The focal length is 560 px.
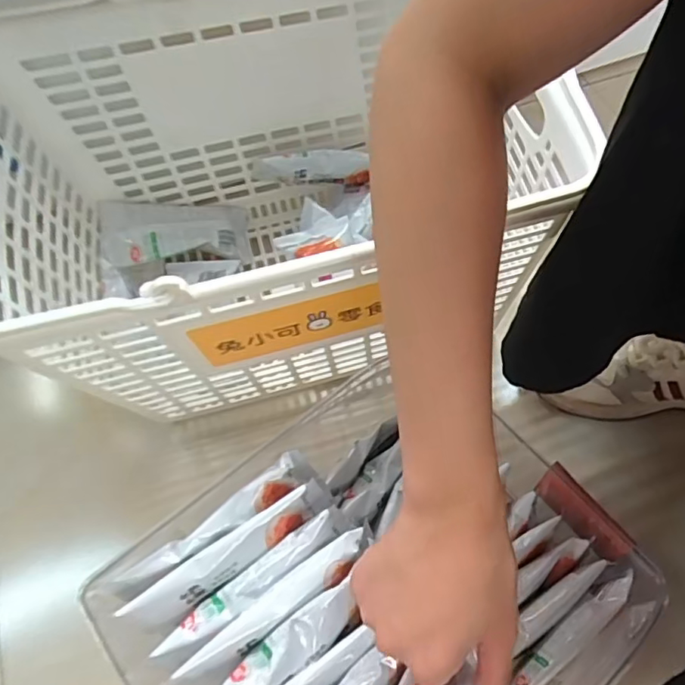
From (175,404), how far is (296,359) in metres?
0.112

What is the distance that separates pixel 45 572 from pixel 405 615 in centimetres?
35.5

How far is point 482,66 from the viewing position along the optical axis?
0.753 feet

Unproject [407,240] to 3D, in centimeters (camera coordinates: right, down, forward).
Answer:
(3.2, -4.7, 26.2)

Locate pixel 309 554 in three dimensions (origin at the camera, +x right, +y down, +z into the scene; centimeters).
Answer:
(-1.9, 13.5, 35.5)

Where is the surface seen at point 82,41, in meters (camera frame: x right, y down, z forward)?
(-0.205, -0.243, 0.510)

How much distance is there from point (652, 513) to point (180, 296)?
429mm

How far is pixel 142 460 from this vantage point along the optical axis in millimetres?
546

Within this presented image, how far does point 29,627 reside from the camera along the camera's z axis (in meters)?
0.474

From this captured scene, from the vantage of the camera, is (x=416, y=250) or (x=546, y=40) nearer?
(x=546, y=40)

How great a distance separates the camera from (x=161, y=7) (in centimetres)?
50.0

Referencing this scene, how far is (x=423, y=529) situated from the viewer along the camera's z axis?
275 mm

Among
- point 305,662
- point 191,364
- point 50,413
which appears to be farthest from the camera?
point 50,413

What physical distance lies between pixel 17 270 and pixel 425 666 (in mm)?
395

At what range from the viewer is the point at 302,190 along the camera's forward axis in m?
0.649

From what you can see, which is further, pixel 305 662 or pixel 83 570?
pixel 83 570

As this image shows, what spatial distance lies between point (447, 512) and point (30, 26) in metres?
0.497

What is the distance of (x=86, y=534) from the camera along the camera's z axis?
0.508 metres

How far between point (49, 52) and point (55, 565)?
0.419m

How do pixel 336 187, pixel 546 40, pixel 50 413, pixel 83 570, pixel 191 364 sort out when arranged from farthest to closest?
pixel 336 187
pixel 50 413
pixel 83 570
pixel 191 364
pixel 546 40

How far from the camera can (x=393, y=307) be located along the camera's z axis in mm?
275

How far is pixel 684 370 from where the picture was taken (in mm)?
428

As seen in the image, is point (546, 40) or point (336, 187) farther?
point (336, 187)
